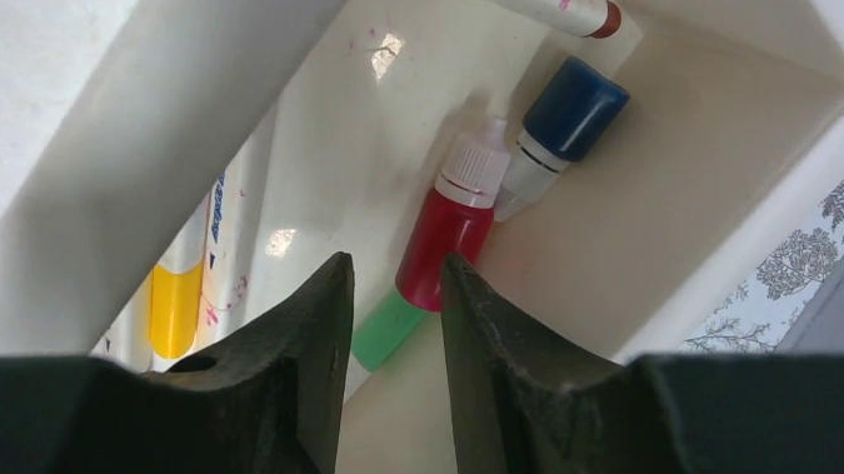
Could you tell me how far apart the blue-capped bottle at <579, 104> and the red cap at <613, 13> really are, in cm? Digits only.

2.8

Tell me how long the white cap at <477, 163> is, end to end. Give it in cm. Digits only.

3.1

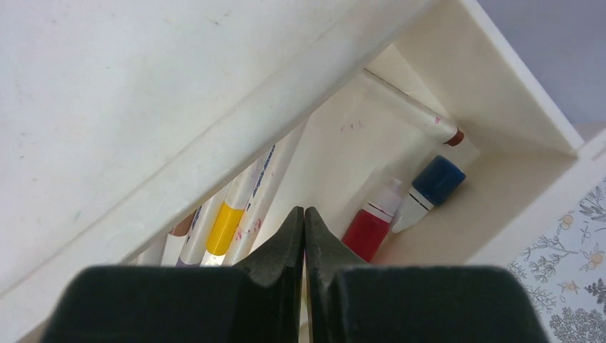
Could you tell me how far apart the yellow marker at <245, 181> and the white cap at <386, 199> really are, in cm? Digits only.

8.0

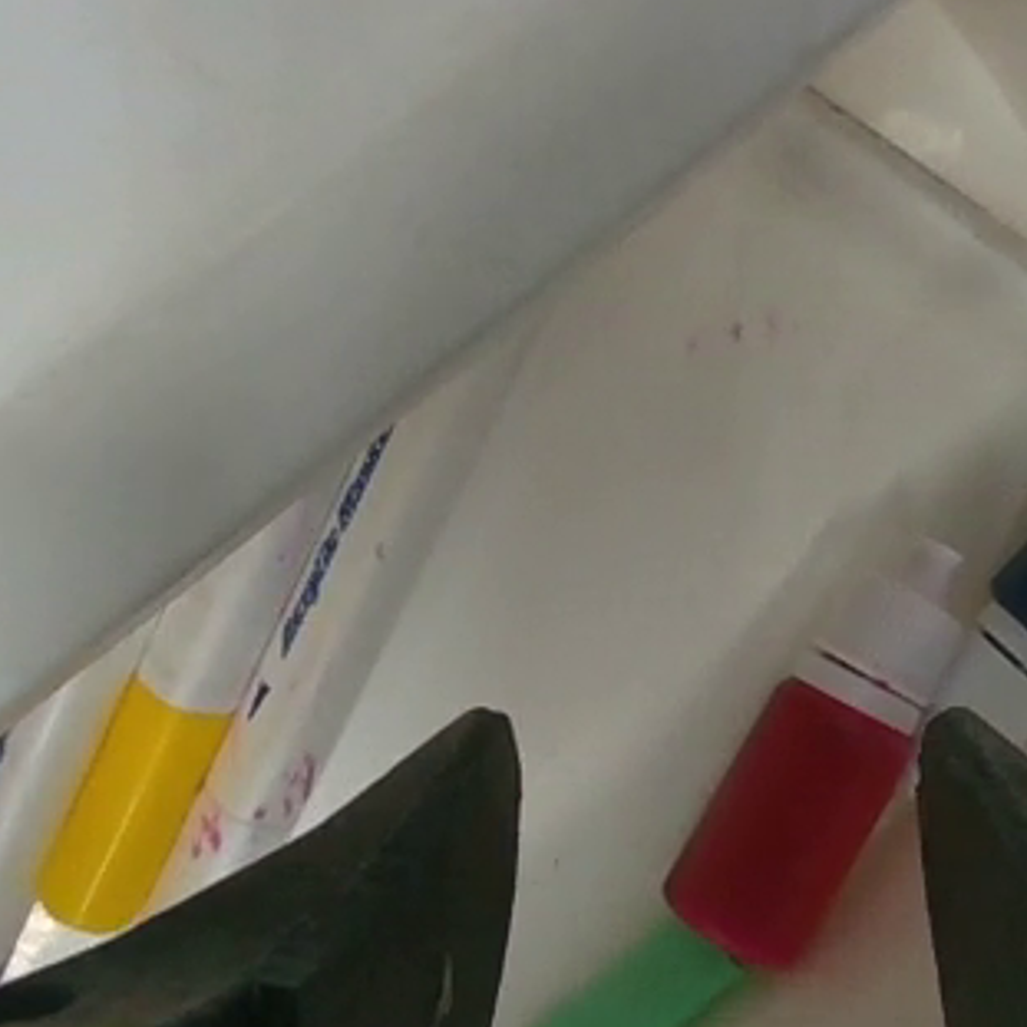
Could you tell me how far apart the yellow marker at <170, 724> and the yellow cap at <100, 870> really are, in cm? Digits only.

2.0

